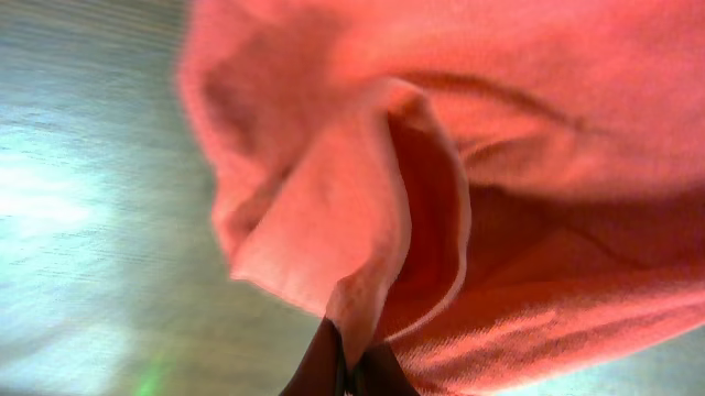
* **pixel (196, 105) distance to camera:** 4.7 in
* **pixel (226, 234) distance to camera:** 5.6 in
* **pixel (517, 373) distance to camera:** 6.8 in
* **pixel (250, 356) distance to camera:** 6.8 in
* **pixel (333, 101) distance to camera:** 4.8 in
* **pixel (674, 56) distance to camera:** 4.7 in
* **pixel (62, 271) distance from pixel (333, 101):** 5.2 in
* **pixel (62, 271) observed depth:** 5.8 in
